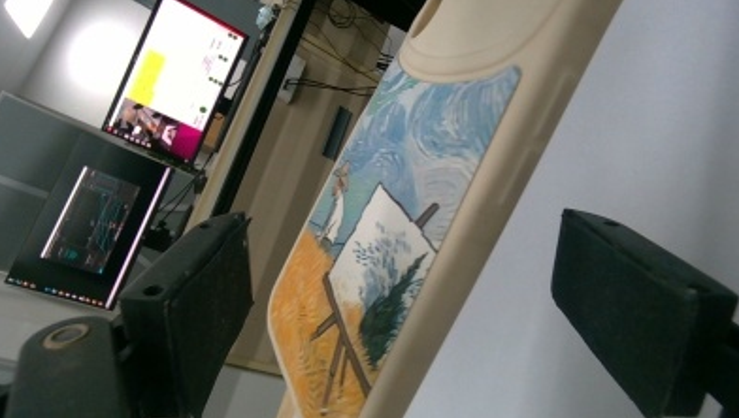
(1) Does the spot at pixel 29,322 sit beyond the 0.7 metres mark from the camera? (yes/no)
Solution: yes
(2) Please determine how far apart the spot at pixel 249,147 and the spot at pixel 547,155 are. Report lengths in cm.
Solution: 95.4 centimetres
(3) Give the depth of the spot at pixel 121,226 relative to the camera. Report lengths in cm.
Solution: 155.0 centimetres
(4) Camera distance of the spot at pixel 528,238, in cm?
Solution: 23.8 centimetres
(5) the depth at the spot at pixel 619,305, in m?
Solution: 0.090 metres
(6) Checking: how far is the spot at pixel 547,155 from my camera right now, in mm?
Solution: 249 millimetres
